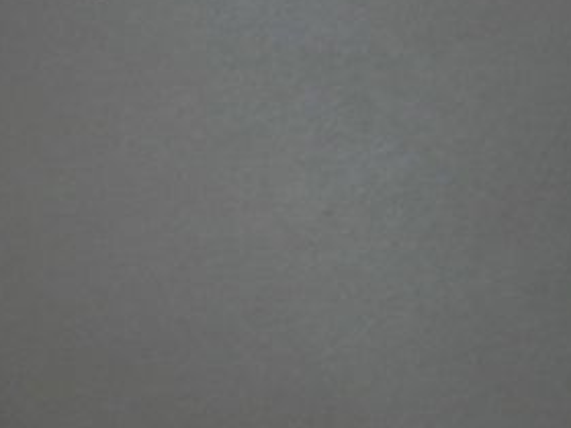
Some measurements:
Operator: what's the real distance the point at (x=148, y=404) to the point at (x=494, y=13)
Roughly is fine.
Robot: 17 cm
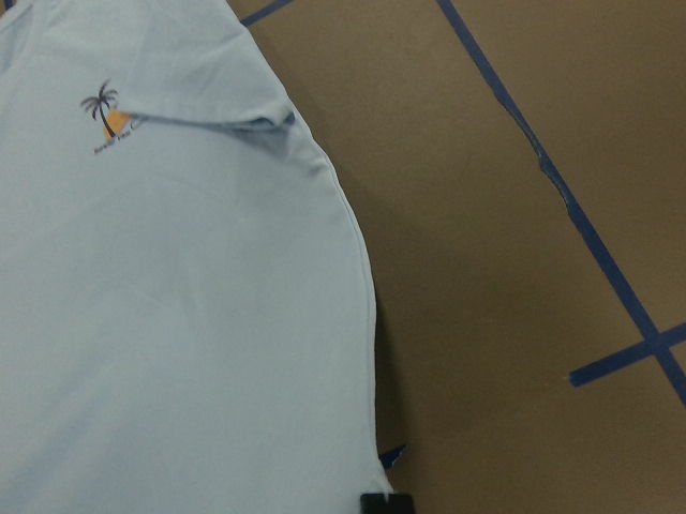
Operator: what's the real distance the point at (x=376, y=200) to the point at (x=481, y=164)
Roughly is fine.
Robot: 8 cm
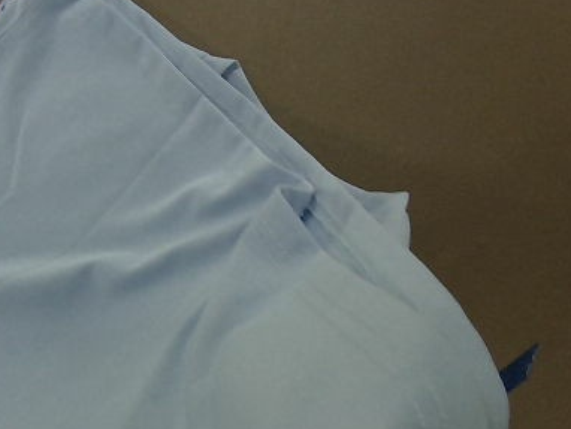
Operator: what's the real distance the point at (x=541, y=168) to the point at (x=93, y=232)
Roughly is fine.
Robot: 25 cm
